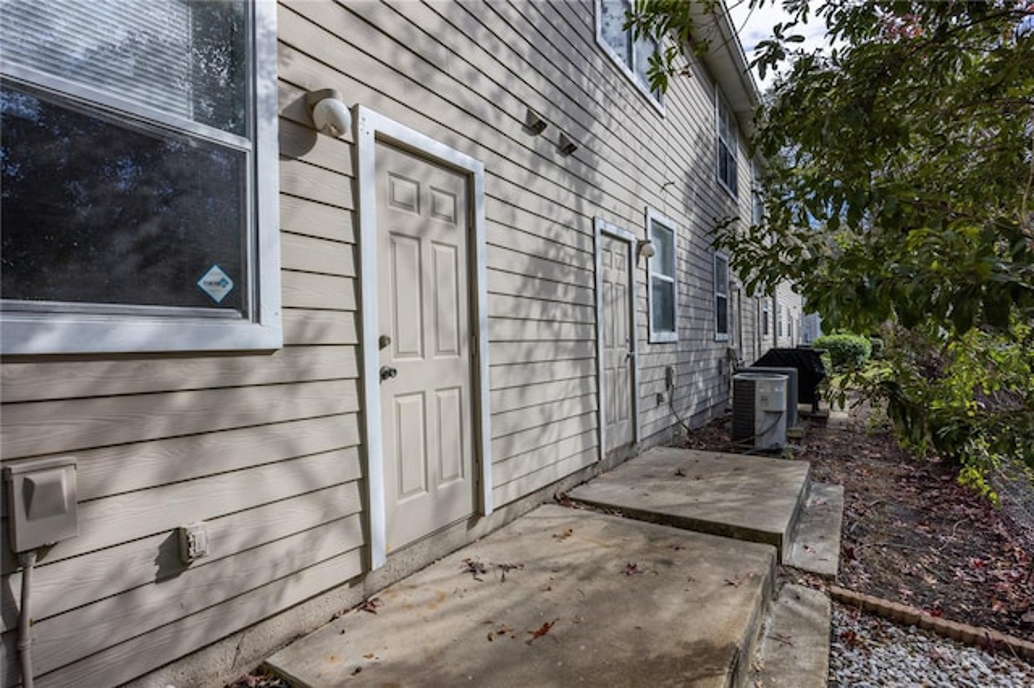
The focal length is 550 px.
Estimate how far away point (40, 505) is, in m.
1.523
